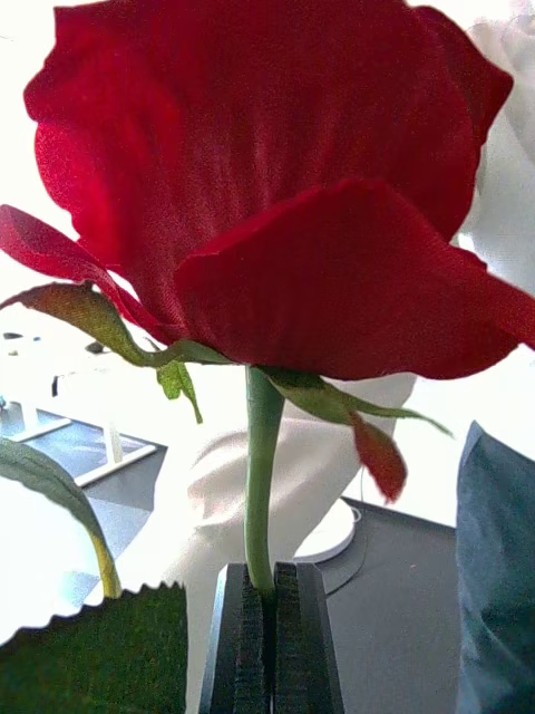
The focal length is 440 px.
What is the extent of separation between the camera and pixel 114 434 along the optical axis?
2721 mm

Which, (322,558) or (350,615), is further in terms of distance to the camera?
(322,558)

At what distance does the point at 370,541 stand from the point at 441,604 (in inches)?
16.13

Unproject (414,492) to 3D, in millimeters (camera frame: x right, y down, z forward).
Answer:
(704, 621, 2022)

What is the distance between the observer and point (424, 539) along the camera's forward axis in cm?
188.9

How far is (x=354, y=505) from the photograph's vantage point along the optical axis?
2.17 m

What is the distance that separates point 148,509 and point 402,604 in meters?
1.34

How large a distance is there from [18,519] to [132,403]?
3.575ft

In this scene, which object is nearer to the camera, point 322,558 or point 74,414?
point 322,558

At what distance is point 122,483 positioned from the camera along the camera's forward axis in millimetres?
2595

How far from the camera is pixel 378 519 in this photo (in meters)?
2.06

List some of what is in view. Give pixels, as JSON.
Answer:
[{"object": "red rose", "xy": [268, 189]}]

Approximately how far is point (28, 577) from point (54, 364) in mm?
1223

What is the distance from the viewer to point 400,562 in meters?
1.75

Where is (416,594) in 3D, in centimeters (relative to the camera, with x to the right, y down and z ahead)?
(56.3, 85.9, 158.4)

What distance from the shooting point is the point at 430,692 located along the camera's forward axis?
122.4cm

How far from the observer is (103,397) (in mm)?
2678

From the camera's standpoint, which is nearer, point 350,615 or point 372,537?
point 350,615
